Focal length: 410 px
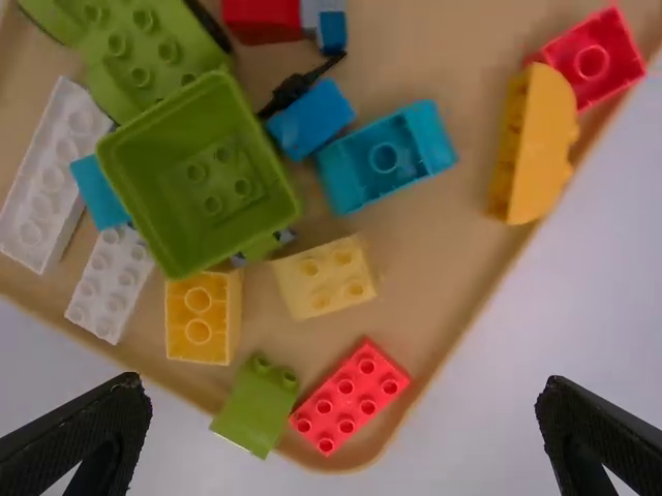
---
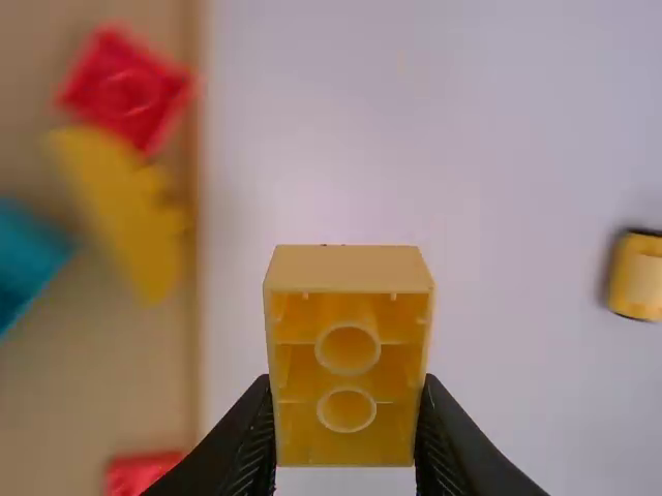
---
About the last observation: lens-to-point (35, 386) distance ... 16 cm
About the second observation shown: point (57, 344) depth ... 16 cm
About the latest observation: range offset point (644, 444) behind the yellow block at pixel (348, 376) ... 28 cm
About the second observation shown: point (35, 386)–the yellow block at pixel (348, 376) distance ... 15 cm
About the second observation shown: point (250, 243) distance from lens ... 19 cm
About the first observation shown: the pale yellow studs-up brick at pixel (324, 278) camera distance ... 19 cm
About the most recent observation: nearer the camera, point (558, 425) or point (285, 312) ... Point (285, 312)
